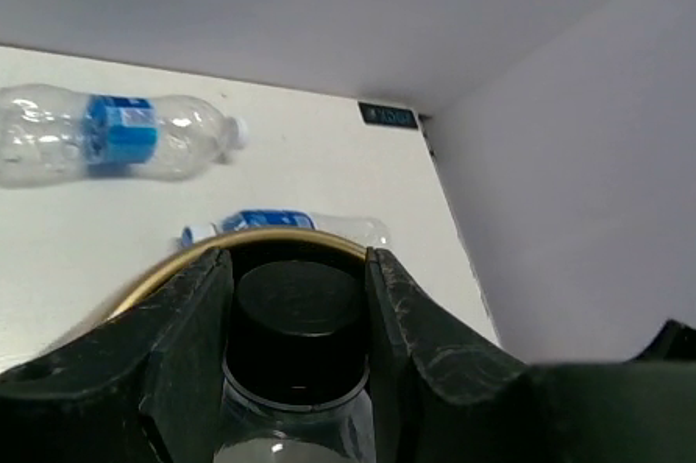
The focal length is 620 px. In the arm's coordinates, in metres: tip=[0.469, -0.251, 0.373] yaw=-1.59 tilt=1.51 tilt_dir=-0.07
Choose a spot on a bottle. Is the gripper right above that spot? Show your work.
Bottle: at (42, 133)
Spot straight below the gripper: (298, 261)
Gap right in the image: about -0.021 m
Gap up in the image: about 0.257 m
Image right, in the arm's axes = (cos(yaw), sin(yaw)) = (cos(-1.59), sin(-1.59)) = (-0.019, -1.000)
Image up, in the arm's axes = (-sin(yaw), cos(yaw)) = (1.000, -0.019)
Move = gap right * image right + gap up * image up = -0.021 * (-0.019, -1.000) + 0.257 * (1.000, -0.019) = (0.257, 0.016) m
Target = tip + move = (0.469, -0.251) + (0.257, 0.016) = (0.726, -0.235) m
Distance to move = sqrt(0.257^2 + 0.016^2) = 0.257 m
Lined up (within 0.02 m)? 0.257 >= 0.02, so no
